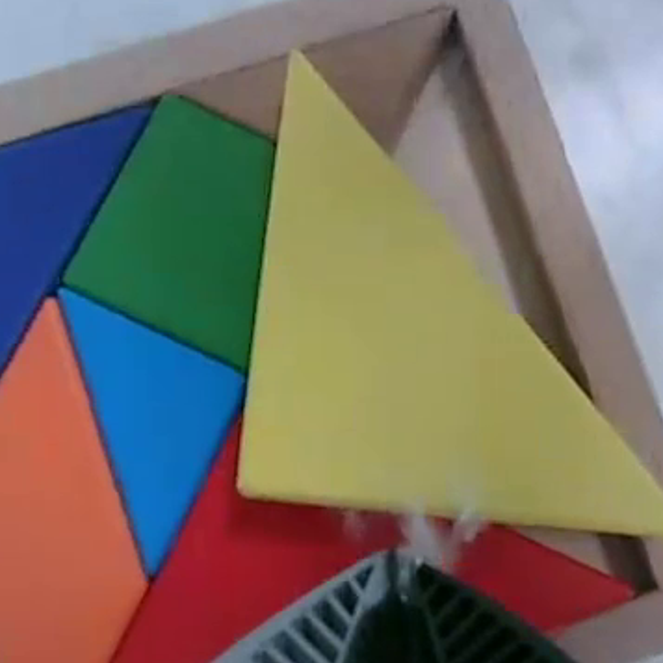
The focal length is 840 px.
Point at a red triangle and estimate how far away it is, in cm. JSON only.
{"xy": [246, 558], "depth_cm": 12.2}
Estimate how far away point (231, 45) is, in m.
0.124
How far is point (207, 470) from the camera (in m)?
0.121
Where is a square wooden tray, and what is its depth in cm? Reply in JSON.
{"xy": [431, 65], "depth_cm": 12.8}
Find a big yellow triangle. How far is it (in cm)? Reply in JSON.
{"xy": [402, 390], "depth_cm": 12.2}
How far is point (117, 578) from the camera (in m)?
0.120
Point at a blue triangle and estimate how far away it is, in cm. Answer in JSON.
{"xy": [162, 400], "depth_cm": 12.0}
